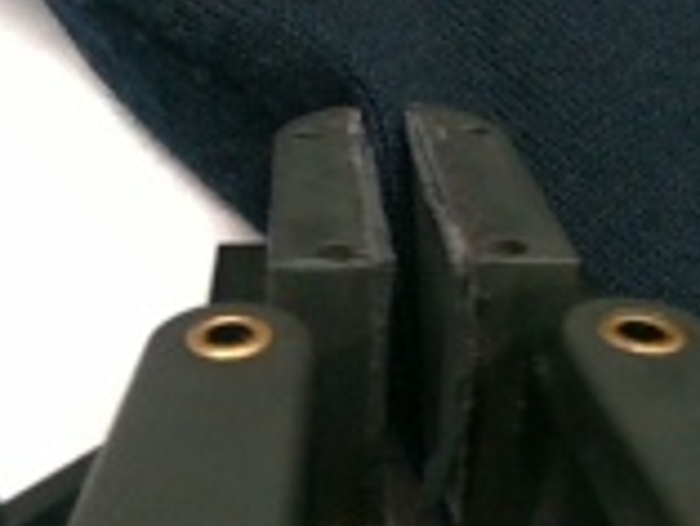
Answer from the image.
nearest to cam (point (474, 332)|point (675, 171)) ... point (474, 332)
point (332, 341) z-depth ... 3 inches
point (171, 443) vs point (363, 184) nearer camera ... point (171, 443)
